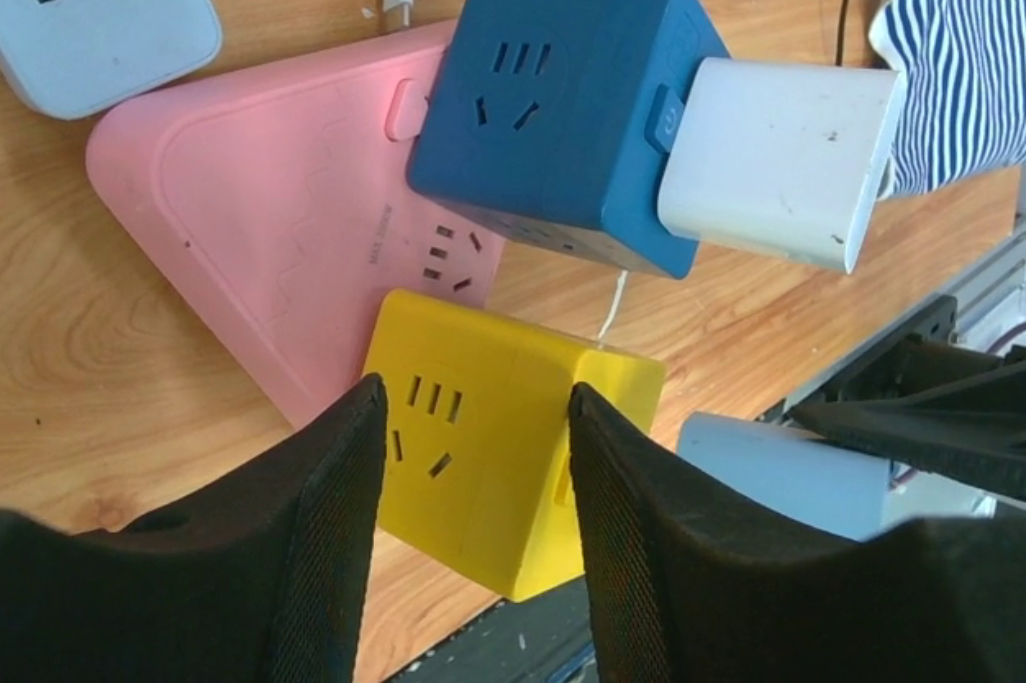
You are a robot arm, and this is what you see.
(1) If the yellow cube at (x=482, y=372) were slid straight toward the white charger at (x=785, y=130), would it move right or left across the image?
Solution: right
(2) If the hand sits mid-frame, which side of it, left or right, has more room to spare because of the white charger?
Solution: left
